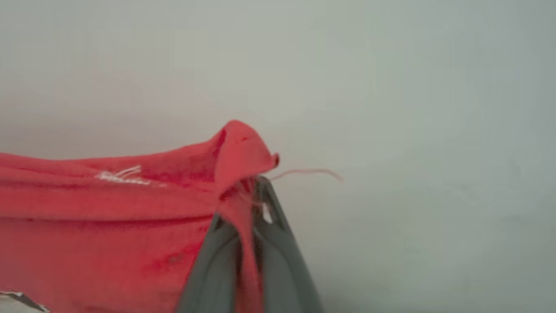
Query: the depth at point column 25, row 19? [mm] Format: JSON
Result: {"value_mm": 193}
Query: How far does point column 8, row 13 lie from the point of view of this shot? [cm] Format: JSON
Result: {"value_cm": 19.1}
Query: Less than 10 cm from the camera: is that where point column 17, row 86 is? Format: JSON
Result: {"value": false}
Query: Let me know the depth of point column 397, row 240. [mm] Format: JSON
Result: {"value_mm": 284}
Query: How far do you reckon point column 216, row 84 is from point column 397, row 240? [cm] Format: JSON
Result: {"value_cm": 21.4}
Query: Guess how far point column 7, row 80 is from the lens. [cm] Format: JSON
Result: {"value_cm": 22.1}
